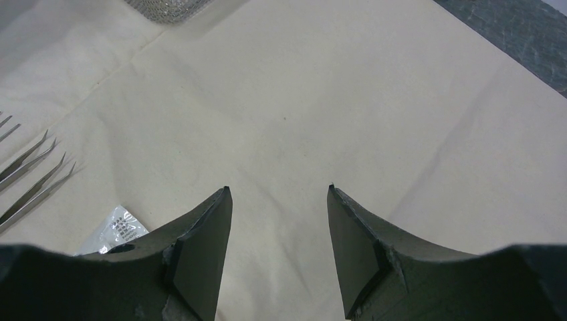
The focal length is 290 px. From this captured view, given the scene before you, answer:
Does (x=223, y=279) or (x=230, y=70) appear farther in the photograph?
(x=230, y=70)

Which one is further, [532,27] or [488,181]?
[532,27]

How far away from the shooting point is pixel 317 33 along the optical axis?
316 millimetres

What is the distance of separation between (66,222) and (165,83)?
0.152 m

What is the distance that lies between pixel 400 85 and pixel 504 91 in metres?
0.119

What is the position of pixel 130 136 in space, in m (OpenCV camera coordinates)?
(-0.143, -0.024, 0.270)

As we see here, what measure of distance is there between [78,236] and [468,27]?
0.457m

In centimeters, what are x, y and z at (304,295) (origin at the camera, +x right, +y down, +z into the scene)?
(1.9, 11.4, 24.5)

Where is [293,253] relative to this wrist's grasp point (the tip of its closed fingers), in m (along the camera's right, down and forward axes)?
(0.011, 0.064, 0.104)

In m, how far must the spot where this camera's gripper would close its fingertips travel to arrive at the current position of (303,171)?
0.126

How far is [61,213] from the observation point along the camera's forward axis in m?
0.248

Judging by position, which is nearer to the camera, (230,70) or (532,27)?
(230,70)

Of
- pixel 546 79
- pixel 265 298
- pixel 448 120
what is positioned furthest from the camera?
pixel 546 79

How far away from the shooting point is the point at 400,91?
304mm

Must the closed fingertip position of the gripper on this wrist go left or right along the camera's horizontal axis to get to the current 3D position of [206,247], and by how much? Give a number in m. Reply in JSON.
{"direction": "left", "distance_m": 0.024}

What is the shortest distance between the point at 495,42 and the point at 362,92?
0.589ft

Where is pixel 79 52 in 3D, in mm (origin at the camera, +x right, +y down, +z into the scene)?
(-204, -110, 288)

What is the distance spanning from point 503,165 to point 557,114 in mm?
95

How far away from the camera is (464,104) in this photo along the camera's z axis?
0.307m

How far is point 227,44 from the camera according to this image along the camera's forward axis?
30.3 cm

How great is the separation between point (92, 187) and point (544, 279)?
0.299m

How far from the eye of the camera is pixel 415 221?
0.270 metres

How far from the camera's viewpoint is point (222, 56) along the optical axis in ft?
0.981

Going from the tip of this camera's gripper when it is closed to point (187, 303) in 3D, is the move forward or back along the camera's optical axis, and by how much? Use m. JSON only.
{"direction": "back", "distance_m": 0.069}

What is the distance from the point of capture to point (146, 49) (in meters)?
0.295

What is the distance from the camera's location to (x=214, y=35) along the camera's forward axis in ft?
1.001

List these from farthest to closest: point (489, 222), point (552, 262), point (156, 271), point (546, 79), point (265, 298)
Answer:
point (546, 79) > point (489, 222) > point (265, 298) > point (156, 271) > point (552, 262)
